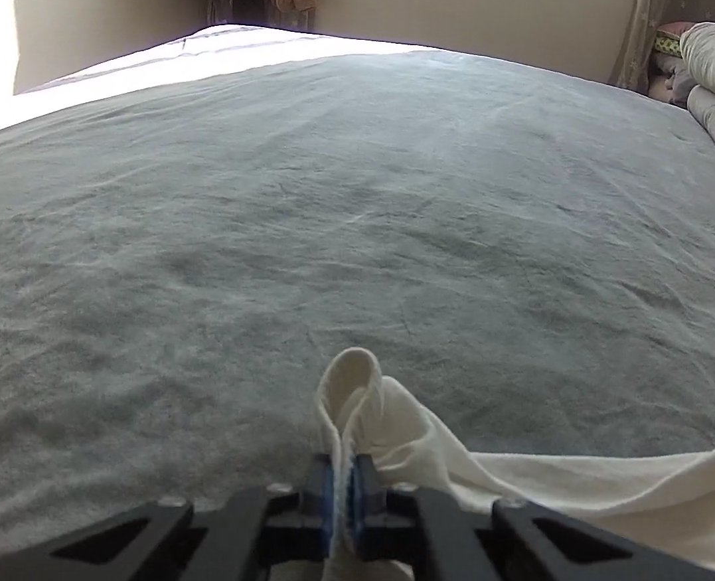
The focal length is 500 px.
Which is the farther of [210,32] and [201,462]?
[210,32]

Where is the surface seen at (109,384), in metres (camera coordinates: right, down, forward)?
(-0.111, 0.040, 0.200)

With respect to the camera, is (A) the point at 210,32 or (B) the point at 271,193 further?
(A) the point at 210,32

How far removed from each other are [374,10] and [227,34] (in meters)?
1.195

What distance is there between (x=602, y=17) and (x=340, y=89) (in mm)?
1949

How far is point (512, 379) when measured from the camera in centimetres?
22.1

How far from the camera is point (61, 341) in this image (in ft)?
0.721

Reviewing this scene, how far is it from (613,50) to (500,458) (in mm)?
2469

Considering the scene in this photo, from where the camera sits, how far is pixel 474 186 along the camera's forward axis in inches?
16.44

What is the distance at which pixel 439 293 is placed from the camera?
0.907ft

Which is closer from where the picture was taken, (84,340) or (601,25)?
(84,340)

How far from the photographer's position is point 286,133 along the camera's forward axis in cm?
50.6

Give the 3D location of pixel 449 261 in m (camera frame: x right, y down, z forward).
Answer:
(0.057, -0.018, 0.306)

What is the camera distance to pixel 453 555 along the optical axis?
7.0 centimetres

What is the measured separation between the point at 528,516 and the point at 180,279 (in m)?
0.236

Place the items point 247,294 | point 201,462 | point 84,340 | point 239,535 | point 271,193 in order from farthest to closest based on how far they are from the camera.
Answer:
point 271,193 > point 247,294 > point 84,340 > point 201,462 > point 239,535

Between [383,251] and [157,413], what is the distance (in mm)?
174

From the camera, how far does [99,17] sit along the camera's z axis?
1.618 m

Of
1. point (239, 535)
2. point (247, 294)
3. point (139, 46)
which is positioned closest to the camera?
point (239, 535)

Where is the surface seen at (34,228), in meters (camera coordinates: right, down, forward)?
(-0.247, -0.055, 0.323)

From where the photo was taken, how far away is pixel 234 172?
411 mm

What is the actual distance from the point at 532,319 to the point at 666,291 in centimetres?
13.1

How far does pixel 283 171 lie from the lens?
1.361ft
